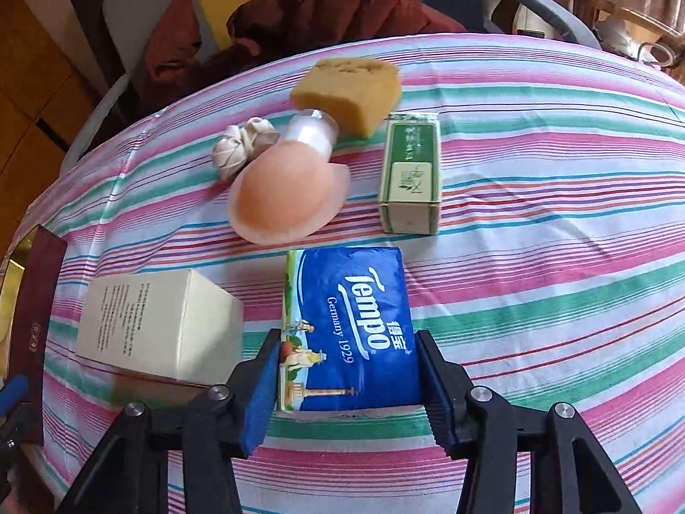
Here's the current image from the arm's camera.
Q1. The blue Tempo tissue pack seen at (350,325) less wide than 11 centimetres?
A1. yes

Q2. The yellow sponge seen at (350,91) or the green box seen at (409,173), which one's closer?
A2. green box

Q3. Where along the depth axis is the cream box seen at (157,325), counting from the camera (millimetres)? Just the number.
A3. 107

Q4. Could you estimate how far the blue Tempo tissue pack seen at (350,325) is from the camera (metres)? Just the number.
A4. 0.105

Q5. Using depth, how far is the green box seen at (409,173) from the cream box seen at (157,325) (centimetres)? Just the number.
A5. 13.9

